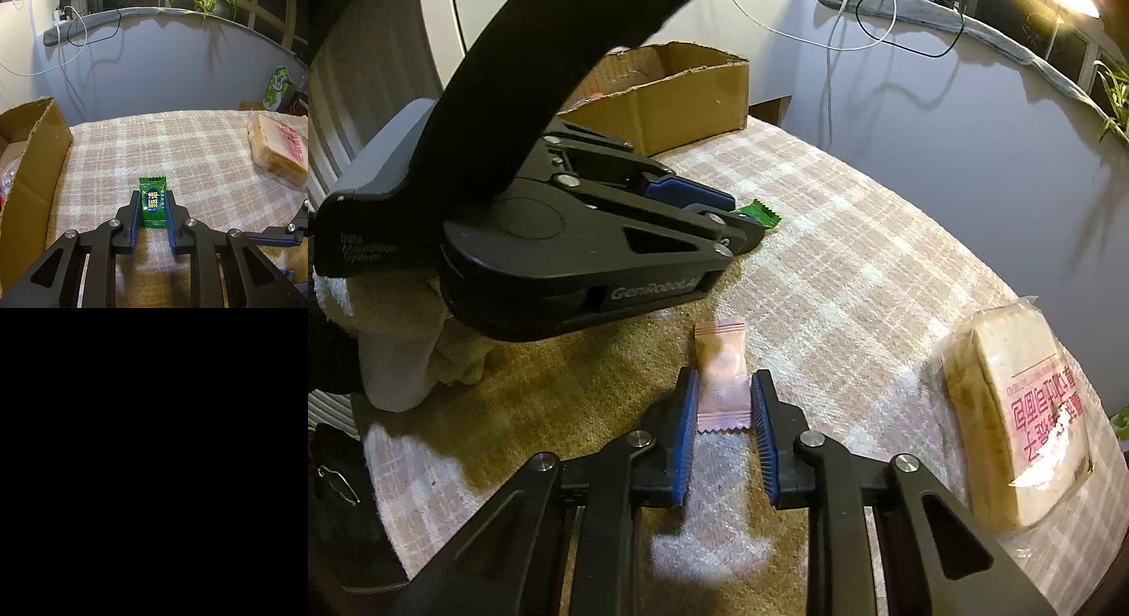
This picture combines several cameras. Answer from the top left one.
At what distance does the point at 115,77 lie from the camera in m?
0.516

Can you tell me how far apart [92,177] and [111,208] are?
0.039 meters

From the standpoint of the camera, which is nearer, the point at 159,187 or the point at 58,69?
the point at 159,187

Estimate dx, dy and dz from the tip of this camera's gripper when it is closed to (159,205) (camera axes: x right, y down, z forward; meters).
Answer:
(0.006, 0.005, -0.015)

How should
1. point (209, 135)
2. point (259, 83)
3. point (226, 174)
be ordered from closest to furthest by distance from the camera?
1. point (226, 174)
2. point (209, 135)
3. point (259, 83)

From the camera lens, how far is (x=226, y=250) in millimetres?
59

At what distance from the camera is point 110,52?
42.9 centimetres

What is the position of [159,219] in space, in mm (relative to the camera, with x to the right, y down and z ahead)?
(5, 53, 110)

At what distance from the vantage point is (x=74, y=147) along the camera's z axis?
164 mm

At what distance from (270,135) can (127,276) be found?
8.32 inches

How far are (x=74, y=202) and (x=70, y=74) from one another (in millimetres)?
559

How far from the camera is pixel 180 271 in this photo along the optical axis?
8.7 cm

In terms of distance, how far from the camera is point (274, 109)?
1.974 ft

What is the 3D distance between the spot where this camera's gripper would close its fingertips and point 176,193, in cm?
2.2

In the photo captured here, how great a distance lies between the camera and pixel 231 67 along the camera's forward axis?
0.529 m

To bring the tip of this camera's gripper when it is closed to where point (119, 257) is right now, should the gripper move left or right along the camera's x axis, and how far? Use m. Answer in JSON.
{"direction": "left", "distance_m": 0.026}

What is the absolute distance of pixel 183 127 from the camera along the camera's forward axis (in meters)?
0.185

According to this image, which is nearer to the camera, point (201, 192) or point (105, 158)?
point (201, 192)

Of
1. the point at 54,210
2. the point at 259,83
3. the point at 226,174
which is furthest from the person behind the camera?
the point at 259,83

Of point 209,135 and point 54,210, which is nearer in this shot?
point 54,210

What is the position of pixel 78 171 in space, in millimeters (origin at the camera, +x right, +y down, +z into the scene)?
(-82, 19, 143)

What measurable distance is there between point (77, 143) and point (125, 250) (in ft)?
0.485

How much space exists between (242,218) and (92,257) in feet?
0.431

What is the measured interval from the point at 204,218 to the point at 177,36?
0.586 metres

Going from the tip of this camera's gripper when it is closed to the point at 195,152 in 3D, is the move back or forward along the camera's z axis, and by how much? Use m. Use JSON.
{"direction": "forward", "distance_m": 0.031}

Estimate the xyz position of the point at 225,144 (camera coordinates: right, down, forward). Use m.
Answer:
(0.090, -0.012, 0.169)

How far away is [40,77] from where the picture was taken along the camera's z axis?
379 mm
